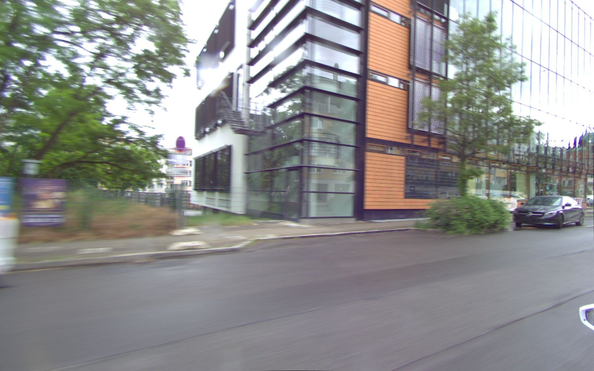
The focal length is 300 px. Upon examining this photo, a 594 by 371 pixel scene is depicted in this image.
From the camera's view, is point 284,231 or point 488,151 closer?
point 284,231

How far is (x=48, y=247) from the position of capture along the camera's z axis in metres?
7.42

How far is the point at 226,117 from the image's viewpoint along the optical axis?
703 inches

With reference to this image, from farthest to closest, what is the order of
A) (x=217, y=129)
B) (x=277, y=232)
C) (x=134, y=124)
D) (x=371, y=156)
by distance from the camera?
(x=217, y=129), (x=134, y=124), (x=371, y=156), (x=277, y=232)

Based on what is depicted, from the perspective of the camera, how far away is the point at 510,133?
39.7ft

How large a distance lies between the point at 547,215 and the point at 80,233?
57.9 ft

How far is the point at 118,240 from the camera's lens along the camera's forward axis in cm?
847

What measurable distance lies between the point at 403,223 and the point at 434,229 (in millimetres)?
1785

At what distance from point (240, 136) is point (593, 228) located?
58.6 feet

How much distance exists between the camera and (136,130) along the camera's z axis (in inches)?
761

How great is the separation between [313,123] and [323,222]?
15.4 feet

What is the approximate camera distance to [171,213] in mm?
11630

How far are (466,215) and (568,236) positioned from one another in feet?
10.6

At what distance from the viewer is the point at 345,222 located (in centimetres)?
1361

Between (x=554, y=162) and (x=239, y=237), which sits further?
(x=554, y=162)

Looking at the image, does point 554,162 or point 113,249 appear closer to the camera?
point 113,249

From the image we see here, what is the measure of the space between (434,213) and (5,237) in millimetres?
12375

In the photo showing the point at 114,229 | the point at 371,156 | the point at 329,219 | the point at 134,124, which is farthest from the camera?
the point at 134,124

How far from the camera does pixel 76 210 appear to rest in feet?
33.2

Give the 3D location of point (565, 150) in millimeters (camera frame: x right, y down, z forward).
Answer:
(21927, -2992, 25093)

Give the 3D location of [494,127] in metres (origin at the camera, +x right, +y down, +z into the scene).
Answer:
(8.33, -2.47, 12.98)

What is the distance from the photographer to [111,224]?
8671 mm

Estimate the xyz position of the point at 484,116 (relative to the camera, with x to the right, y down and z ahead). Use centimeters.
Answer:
(661, -244, 1088)
